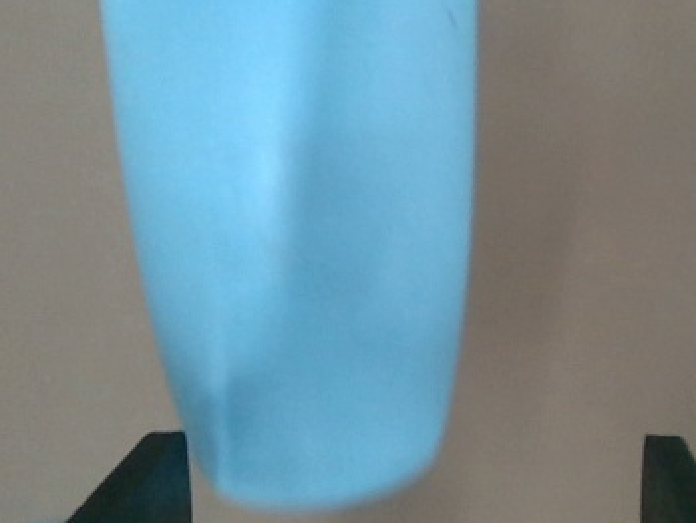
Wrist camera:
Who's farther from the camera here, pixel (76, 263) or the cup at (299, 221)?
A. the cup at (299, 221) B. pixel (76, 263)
B
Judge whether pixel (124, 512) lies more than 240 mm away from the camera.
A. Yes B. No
B
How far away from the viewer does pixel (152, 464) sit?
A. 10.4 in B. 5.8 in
B
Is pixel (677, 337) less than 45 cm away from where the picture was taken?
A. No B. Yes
A
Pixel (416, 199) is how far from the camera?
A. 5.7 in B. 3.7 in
A
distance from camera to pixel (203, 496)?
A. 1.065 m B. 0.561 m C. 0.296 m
B
